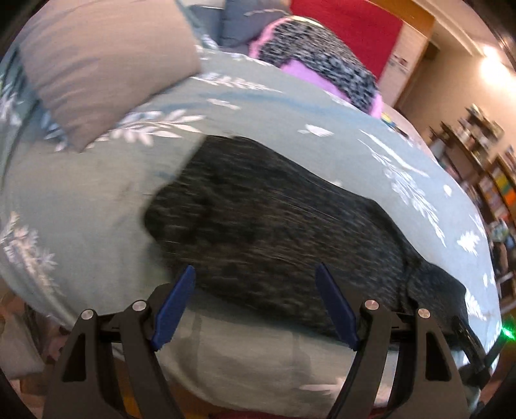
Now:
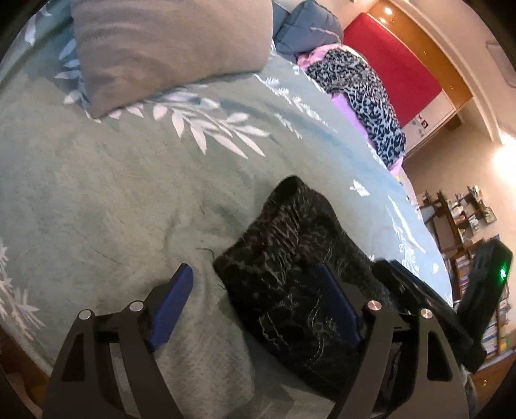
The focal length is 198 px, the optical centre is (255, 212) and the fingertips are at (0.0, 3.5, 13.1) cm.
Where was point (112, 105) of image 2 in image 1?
[86, 141]
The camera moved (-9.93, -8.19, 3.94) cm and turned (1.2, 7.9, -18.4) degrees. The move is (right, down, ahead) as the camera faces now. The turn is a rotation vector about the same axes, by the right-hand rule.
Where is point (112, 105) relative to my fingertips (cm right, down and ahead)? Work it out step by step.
In image 1: (86, 141)
Lens distortion: too large to triangulate
Estimated depth ≈ 14.6 cm
Right of the camera ≈ -15.1 cm
Down from the camera ≈ -11.4 cm
From the fingertips = (right, down, depth) − fingertips = (-15.1, -11.4, 14.6) − (0.0, 3.5, 13.1) = (-15.1, -14.9, 1.5) cm
Would closing now pinch that exact spot? no
